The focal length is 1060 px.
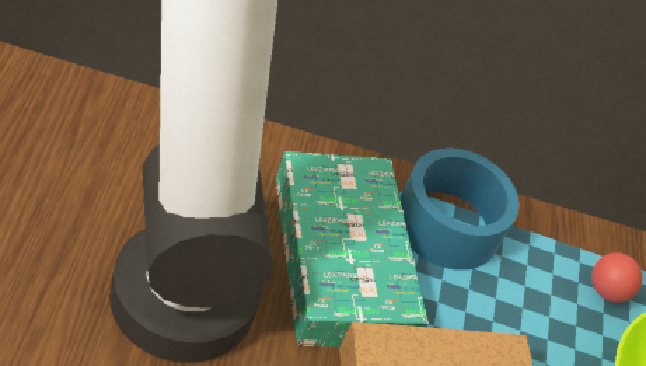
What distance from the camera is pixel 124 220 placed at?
851 mm

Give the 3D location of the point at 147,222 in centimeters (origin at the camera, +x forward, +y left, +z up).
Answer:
(72.1, 11.8, -2.6)

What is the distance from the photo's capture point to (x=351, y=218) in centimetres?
86.3

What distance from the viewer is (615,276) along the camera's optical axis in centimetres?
89.5

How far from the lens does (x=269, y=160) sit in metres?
0.933

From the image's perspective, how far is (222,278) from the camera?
0.720 m

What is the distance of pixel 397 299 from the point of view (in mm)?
821

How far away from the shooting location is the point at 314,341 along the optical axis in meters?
0.812

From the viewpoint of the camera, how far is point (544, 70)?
2.176 metres

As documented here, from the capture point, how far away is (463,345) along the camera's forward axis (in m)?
0.804
